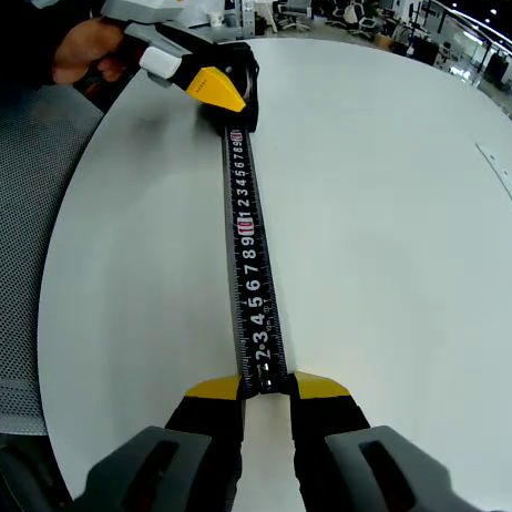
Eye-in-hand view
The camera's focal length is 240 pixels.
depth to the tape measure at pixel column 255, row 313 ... 126mm
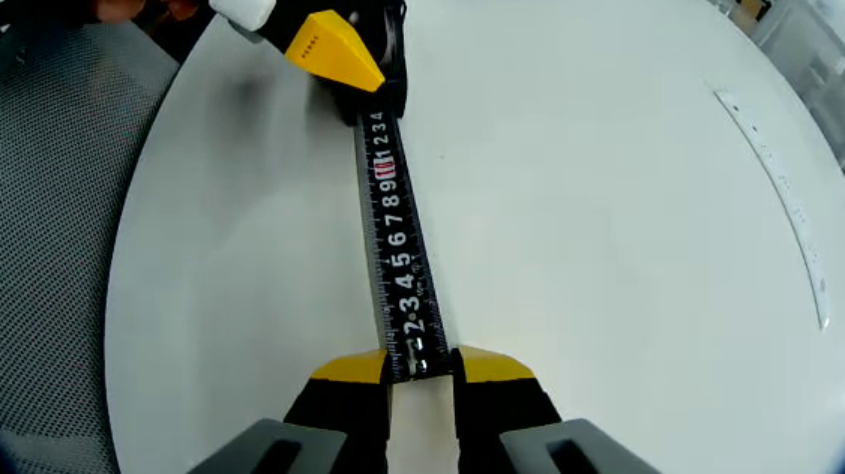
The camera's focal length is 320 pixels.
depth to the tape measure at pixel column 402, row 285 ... 128mm
